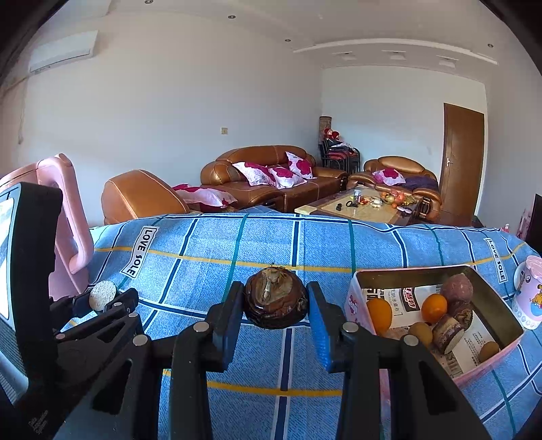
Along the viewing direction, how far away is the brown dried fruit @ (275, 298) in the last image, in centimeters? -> 10.2
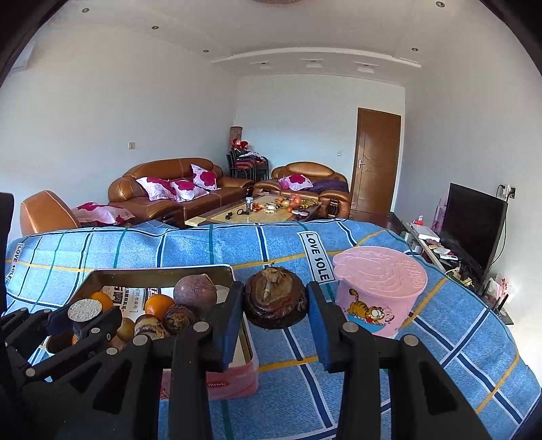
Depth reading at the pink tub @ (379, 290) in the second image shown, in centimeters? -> 15.7
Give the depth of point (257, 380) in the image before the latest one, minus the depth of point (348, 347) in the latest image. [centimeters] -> 7.7
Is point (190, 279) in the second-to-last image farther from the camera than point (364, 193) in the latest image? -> No
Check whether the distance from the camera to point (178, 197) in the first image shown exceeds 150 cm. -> No
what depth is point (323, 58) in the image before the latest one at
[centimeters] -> 296.1
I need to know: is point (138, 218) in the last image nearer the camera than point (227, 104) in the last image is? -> Yes
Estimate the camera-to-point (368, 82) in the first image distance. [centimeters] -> 303.3
